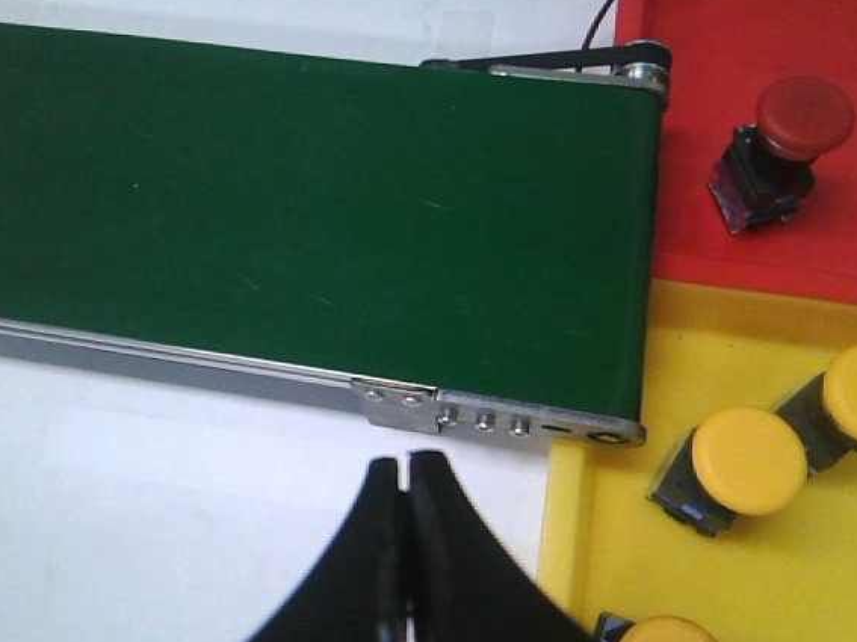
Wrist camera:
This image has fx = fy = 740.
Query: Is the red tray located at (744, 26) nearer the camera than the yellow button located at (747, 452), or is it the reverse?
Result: yellow button
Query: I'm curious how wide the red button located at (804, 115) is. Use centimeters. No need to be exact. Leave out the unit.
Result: 4
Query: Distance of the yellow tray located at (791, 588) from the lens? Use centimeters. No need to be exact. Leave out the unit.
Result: 31
